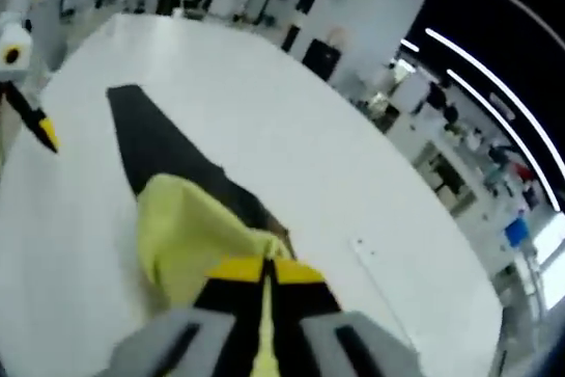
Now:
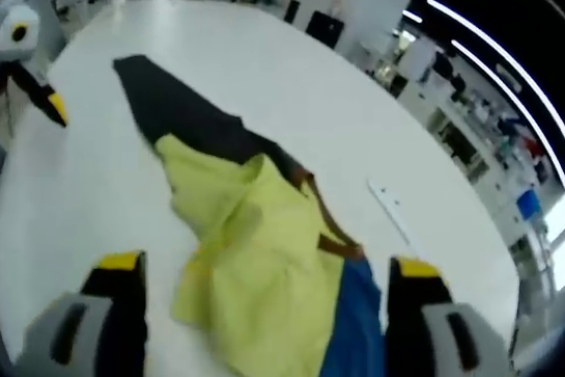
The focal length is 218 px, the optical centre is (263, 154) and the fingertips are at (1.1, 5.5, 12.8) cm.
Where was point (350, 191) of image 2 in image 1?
[326, 246]
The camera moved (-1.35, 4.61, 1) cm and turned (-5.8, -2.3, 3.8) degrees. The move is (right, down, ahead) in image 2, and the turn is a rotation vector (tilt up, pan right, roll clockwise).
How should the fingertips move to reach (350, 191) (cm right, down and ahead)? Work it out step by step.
Same point in image 1: (326, 246)
Lens distortion: too large to triangulate
Depth by eye ≈ 32.1 cm
Right of the camera ≈ 13.8 cm
Down from the camera ≈ 5.8 cm
Offset = (right, down, depth) − fingertips = (13.8, 5.8, 32.1) − (1.1, 5.5, 12.8) = (12.7, 0.3, 19.3) cm
Between the fingers? no
